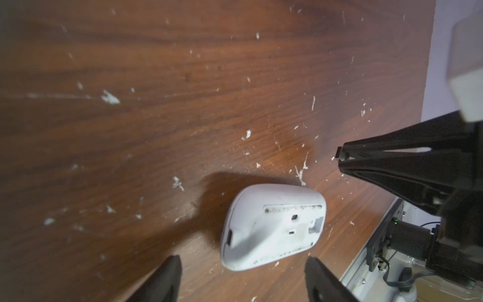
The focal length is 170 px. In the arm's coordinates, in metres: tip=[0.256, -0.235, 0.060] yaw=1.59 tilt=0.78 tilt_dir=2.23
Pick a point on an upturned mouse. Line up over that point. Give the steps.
Upturned mouse: at (274, 227)
Spot straight below the gripper: (230, 249)
Gap right in the image ≈ 0.032 m
Gap up in the image ≈ 0.006 m
Image right, in the arm's axes = (cos(yaw), sin(yaw)) = (cos(1.59), sin(1.59)) = (-0.019, 1.000)
Image up, in the arm's axes = (-sin(yaw), cos(yaw)) = (-1.000, -0.019)
Move = gap right × image right + gap up × image up = 0.032 × (-0.019, 1.000) + 0.006 × (-1.000, -0.019) = (-0.007, 0.032) m
Target = tip + move = (0.256, -0.235) + (-0.007, 0.032) = (0.249, -0.203) m
Length of the move = √((-0.007)² + 0.032²) = 0.033 m
Lined up to begin with (within 0.02 m)? 0.033 ≥ 0.02, so no
